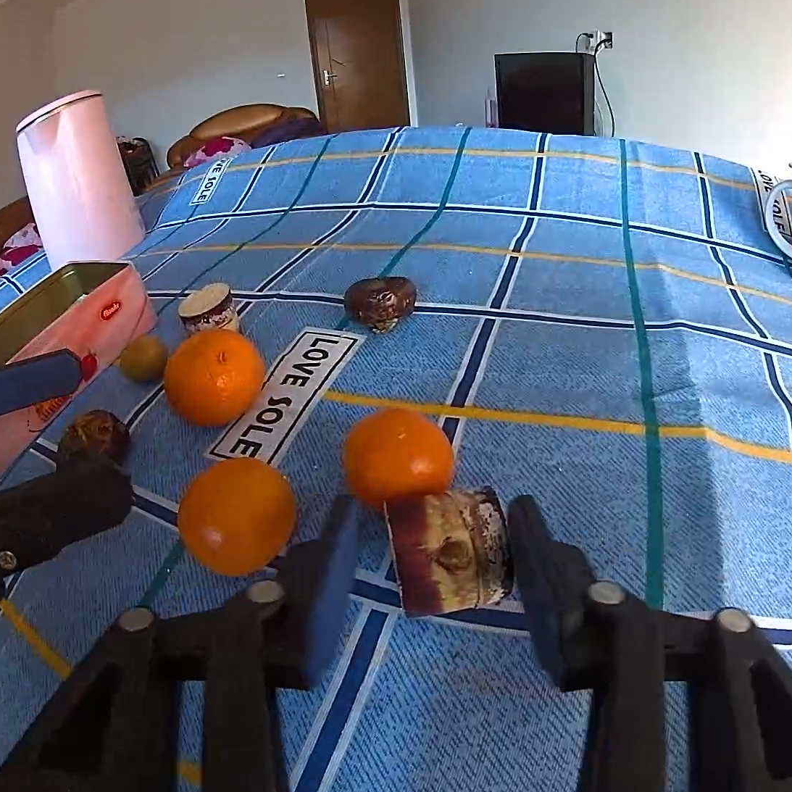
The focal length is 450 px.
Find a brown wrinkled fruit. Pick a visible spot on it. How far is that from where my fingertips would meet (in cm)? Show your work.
Where the fingertips would meet: pixel (434, 514), depth ≈ 12.9 cm
Brown wrinkled fruit: pixel (379, 303), depth ≈ 21.5 cm
Ahead = object depth − fingertip depth = 21.5 − 12.9 = 8.6 cm
Right of the fingertips ≈ -2.6 cm
Down from the fingertips ≈ -8.0 cm
Distance = √(ahead² + right² + down²) = √(8.6² + (-2.6)² + (-8.0)²) = 12.0 cm
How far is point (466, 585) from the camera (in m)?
0.102
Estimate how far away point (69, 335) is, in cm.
20.3
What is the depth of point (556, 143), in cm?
36.6
